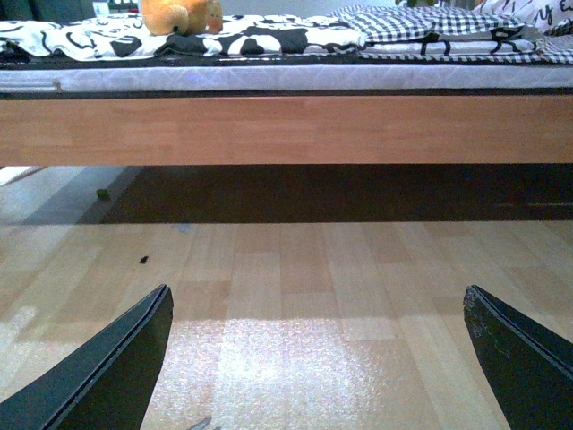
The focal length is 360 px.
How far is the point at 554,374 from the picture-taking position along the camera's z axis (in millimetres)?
72

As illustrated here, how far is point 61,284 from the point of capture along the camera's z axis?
3.020ft

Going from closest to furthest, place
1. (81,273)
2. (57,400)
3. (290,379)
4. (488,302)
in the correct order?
(57,400) → (488,302) → (290,379) → (81,273)

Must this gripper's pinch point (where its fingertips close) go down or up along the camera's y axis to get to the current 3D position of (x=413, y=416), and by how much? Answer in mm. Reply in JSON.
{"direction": "down", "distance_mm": 322}

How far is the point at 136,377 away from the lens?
8.2 cm

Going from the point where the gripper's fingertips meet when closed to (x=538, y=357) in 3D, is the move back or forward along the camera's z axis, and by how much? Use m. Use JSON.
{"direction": "back", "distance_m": 0.025}

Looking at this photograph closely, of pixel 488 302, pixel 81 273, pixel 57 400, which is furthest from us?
pixel 81 273

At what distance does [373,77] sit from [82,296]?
89.2 cm

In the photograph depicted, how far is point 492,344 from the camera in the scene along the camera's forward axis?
88 mm

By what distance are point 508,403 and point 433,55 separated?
95.0 cm

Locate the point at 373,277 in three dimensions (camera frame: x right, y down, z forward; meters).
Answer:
(0.232, 0.156, 0.948)

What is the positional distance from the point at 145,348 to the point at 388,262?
97.1cm

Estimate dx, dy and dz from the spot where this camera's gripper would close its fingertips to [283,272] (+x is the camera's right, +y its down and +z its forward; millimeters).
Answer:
(-17, 124, 864)

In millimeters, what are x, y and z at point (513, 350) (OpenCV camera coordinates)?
(53, 31, 82)

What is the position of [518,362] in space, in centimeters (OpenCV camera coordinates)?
(5.3, 3.3, 8.0)

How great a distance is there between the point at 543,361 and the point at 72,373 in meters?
0.095

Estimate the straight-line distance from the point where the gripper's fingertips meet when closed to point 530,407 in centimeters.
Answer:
5.5

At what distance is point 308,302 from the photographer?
2.876 feet

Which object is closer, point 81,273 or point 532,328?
point 532,328

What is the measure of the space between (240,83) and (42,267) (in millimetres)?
739

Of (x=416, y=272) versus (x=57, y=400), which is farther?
(x=416, y=272)

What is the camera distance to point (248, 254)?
103.0cm

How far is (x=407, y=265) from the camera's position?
0.982 meters

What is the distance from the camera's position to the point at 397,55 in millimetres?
873

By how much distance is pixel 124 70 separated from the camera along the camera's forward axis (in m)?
0.832

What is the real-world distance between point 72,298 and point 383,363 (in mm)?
750
